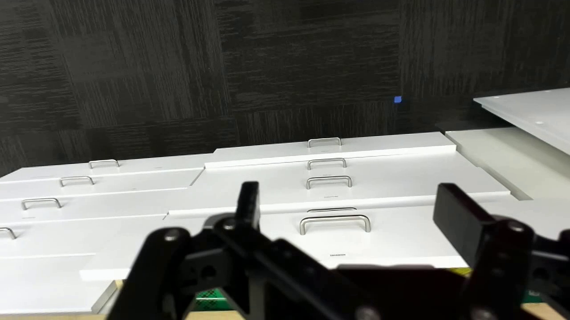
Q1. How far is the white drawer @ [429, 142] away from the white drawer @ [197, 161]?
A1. about 75.2 centimeters

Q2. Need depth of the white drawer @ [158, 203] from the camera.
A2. about 84.5 centimeters

